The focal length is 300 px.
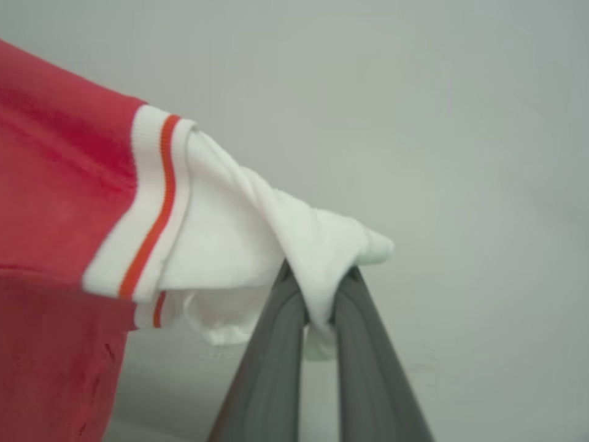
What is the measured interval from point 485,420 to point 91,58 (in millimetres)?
833

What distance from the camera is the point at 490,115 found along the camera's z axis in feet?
1.076

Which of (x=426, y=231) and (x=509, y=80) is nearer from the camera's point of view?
(x=509, y=80)

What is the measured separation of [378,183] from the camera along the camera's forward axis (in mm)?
368

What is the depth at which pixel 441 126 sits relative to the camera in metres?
0.337

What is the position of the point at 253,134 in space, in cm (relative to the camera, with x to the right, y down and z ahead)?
(-4.7, -10.1, 35.3)

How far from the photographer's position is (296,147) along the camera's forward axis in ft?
1.168

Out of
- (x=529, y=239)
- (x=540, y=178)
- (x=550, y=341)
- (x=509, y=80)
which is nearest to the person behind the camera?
(x=509, y=80)

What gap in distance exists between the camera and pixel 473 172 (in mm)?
355

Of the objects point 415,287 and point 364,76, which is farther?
point 415,287

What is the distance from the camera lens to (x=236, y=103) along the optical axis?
341 mm

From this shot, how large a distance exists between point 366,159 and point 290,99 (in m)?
0.113

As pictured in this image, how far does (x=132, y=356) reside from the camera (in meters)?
0.494

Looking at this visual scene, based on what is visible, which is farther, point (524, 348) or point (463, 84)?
point (524, 348)

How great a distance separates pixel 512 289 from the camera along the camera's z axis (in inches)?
16.54

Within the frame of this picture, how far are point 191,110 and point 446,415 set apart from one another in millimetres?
654

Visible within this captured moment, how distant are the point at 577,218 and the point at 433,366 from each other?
1.020 ft

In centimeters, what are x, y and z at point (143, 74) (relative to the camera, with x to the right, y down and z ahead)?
(-16.6, -16.1, 33.5)

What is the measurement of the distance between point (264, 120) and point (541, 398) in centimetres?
68.8

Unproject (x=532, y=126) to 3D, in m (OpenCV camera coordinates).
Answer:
(0.283, -0.112, 0.329)

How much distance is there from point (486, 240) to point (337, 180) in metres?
0.225

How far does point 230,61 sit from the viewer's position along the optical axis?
324 mm

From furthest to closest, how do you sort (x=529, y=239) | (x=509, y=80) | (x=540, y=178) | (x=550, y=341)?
(x=550, y=341)
(x=529, y=239)
(x=540, y=178)
(x=509, y=80)
